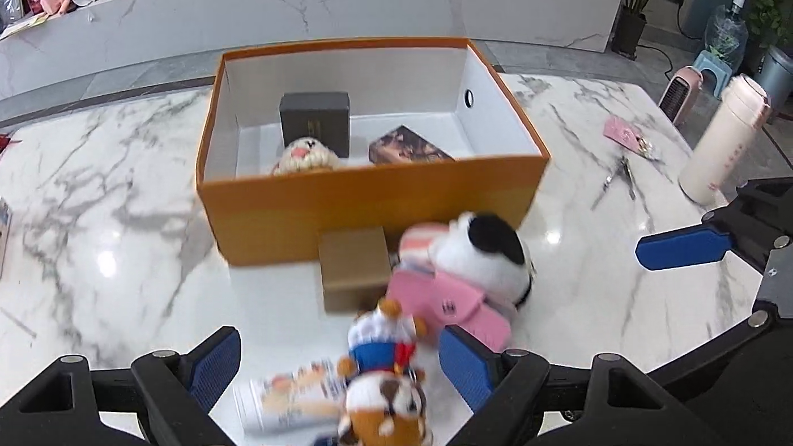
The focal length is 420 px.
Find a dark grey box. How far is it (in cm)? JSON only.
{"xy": [319, 116], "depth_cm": 43.8}
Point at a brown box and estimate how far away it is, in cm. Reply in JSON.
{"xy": [354, 257], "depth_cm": 35.4}
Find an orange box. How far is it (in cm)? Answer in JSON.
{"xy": [439, 88], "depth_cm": 50.6}
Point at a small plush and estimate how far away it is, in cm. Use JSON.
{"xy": [385, 405], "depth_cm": 26.3}
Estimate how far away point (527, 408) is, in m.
0.074
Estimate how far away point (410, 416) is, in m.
0.264
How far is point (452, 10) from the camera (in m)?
1.397
